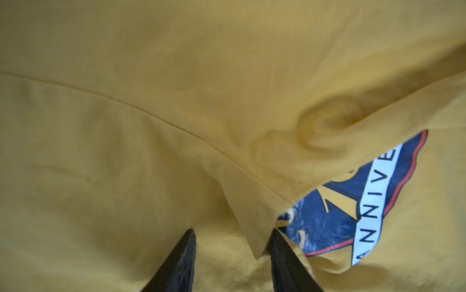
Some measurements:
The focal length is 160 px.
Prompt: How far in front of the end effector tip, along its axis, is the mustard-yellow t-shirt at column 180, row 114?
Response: 2.1 cm

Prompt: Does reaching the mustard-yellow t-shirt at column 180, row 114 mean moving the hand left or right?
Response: left

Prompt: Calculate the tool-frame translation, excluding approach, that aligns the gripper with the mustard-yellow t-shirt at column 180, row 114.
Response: 2.6 cm to the left; 6.3 cm up

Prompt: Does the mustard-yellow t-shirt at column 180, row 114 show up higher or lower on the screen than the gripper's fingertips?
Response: higher

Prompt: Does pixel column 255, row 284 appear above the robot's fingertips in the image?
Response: no

